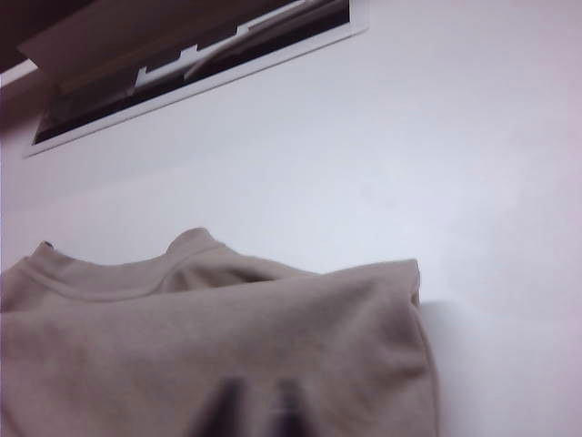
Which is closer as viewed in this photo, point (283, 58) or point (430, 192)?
point (430, 192)

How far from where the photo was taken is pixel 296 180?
26.0 centimetres

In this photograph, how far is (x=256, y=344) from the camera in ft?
0.625

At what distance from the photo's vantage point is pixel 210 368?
207mm

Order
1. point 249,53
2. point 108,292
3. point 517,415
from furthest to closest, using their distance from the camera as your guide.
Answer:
1. point 249,53
2. point 108,292
3. point 517,415

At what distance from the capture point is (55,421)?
0.875ft

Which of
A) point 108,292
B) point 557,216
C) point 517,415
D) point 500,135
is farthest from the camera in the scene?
point 108,292

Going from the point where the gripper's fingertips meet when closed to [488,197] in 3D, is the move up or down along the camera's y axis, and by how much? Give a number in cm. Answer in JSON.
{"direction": "up", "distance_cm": 4.7}

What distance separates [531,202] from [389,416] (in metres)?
0.114

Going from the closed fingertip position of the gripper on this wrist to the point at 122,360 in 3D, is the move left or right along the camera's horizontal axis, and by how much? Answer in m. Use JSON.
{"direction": "left", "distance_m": 0.092}

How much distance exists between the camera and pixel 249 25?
355 mm

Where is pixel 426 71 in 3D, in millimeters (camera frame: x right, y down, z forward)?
(78, -87, 249)

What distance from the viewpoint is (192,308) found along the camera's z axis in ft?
0.727

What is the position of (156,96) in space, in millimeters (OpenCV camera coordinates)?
(-127, -110, 379)

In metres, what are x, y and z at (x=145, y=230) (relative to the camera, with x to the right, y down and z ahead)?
(-0.111, 0.010, 0.307)

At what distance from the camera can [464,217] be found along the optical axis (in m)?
0.201

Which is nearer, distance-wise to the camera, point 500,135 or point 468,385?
point 468,385

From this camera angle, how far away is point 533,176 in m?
0.194

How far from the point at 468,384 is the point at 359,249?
8.0 cm

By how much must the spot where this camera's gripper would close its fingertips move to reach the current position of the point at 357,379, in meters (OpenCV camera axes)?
(0.033, 0.026, 0.066)

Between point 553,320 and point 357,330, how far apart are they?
7.9 cm

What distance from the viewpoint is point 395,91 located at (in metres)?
0.253

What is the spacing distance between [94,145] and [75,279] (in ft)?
0.463

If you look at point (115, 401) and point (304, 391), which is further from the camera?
point (115, 401)

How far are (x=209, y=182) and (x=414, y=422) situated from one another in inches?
8.12

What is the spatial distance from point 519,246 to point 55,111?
0.484 m

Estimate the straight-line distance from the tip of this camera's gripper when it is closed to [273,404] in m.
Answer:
0.100
